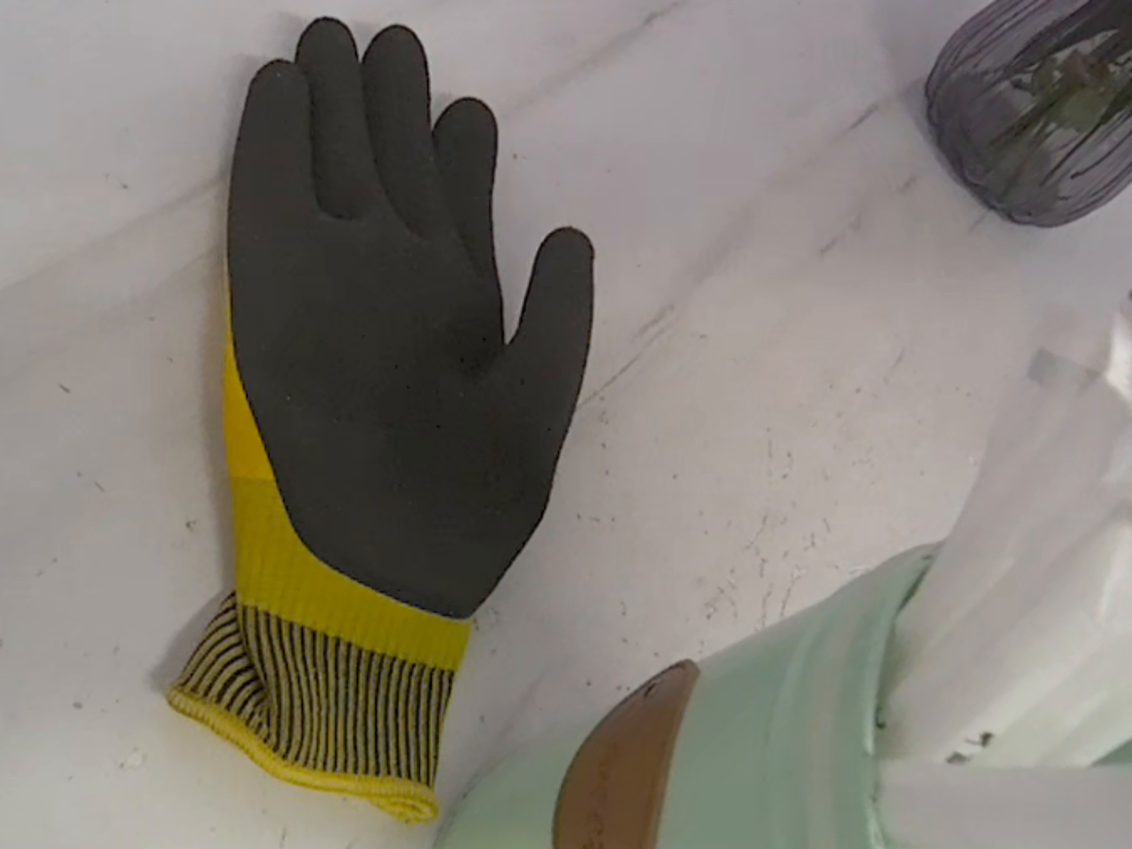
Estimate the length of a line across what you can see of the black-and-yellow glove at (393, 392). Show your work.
Physical size ≈ 21.9 cm
Opposite edges: (346, 792), (430, 90)
Size in pixels = √((430 - 346)² + (792 - 90)²) = 707 px
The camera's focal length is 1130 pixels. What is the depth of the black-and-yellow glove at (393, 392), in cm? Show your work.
Depth = focal length × physical size / size in pixels = 1130 × 21.9 / 707 = 35.0 cm
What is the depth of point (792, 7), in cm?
53.6
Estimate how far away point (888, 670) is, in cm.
17.4
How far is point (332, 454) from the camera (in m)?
0.310
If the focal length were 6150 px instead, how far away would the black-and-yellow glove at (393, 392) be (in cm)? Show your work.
Depth = focal length × physical size / size in pixels = 6150 × 21.9 / 707 = 190.5 cm
